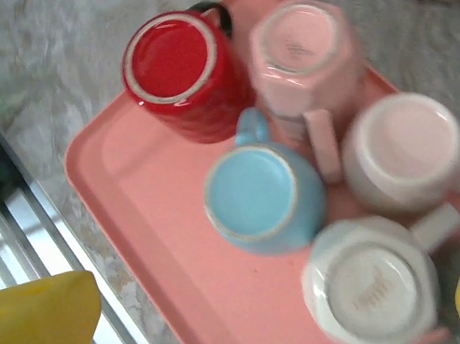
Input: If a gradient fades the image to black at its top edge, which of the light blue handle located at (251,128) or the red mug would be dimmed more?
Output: The red mug.
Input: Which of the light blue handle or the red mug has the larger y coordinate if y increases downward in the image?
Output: The light blue handle.
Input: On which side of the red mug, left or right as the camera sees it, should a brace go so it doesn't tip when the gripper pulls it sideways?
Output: Right.
